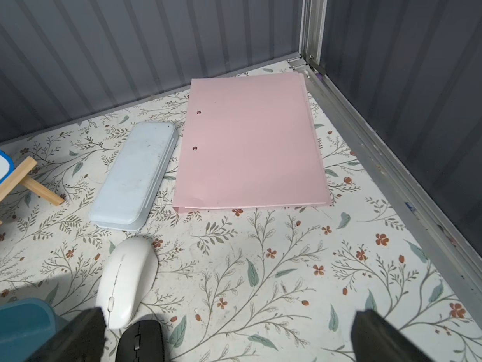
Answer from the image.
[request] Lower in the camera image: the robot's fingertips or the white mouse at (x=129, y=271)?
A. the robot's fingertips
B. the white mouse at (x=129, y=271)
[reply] A
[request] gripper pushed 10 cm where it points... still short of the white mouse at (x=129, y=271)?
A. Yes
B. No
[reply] A
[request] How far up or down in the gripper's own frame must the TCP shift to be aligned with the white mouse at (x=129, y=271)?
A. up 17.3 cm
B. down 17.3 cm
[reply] B
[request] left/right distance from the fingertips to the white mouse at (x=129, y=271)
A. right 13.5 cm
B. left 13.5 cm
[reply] B
